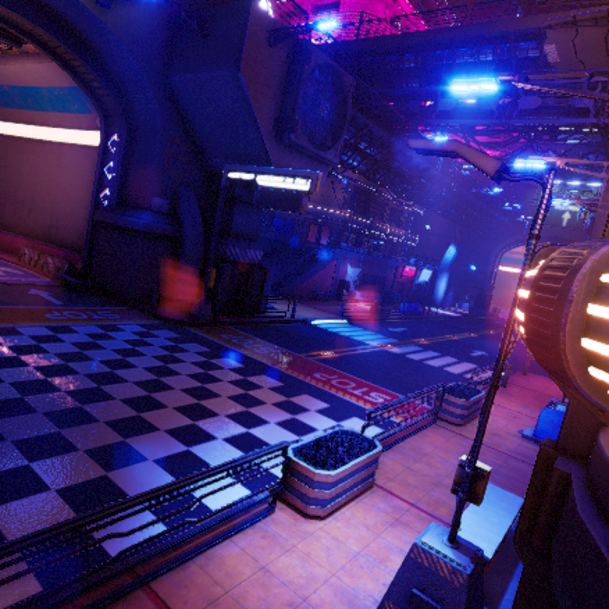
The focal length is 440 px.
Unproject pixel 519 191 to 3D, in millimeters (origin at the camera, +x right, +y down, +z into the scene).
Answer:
(28142, -14951, 59676)

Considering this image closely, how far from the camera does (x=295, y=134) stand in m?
19.5

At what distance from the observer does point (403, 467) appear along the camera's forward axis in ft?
33.3

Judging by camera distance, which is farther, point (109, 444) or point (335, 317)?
point (335, 317)

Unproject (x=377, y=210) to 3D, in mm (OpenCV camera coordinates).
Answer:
(9148, -11922, 56665)

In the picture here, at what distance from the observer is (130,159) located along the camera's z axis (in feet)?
73.4

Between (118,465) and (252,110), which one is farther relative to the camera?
(252,110)

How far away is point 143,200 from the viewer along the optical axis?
2161 centimetres

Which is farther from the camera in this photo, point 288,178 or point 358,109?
point 358,109

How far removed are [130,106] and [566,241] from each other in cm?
5637

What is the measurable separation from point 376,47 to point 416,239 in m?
37.3

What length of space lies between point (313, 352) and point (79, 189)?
57.8 ft

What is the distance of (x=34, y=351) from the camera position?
12.7 m

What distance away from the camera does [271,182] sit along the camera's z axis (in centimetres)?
1844

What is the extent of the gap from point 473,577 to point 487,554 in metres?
0.92

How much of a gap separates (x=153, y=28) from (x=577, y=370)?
2267cm

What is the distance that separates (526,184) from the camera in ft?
194

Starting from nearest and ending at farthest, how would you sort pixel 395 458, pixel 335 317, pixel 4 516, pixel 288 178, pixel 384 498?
pixel 4 516
pixel 384 498
pixel 395 458
pixel 288 178
pixel 335 317

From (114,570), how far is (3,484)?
2762 mm

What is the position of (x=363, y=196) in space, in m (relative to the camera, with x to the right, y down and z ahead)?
(6.95, -12.87, 53.21)

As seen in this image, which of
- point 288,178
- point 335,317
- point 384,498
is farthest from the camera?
point 335,317

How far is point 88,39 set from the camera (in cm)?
1918

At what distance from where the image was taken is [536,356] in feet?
9.01
